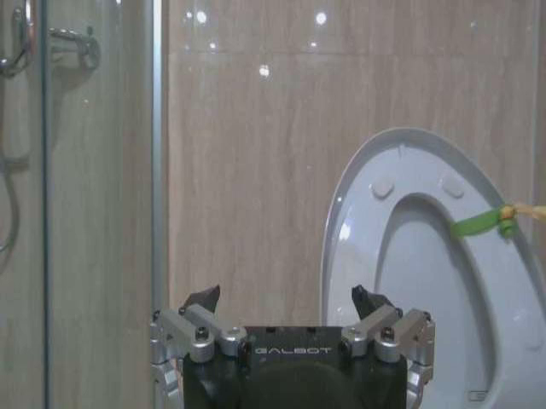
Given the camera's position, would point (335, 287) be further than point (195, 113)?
No

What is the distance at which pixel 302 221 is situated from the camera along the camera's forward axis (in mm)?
811

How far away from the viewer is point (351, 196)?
20.83 inches

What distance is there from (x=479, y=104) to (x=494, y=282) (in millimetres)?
511

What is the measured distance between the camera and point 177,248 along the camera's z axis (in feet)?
2.703

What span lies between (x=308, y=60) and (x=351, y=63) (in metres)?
0.124

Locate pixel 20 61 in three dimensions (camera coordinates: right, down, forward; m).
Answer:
(-0.723, -0.317, 0.796)

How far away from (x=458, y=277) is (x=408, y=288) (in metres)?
0.092

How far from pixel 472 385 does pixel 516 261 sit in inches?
7.17

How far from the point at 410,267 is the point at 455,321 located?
0.348ft

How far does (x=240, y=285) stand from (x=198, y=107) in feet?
1.350

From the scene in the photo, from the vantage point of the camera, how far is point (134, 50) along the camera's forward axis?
0.761m

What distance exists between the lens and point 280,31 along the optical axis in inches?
31.35

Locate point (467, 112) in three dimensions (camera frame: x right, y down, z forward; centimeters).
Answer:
(57.1, -21.3, 79.9)

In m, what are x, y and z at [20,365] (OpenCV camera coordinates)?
(-0.750, 0.348, 0.828)

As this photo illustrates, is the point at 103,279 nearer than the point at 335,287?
No

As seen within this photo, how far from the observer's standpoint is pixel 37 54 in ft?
2.465

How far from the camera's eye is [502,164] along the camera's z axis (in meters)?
0.805

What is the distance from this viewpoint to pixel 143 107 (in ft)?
2.511

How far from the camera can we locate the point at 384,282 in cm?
52.7

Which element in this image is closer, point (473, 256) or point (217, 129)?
point (473, 256)
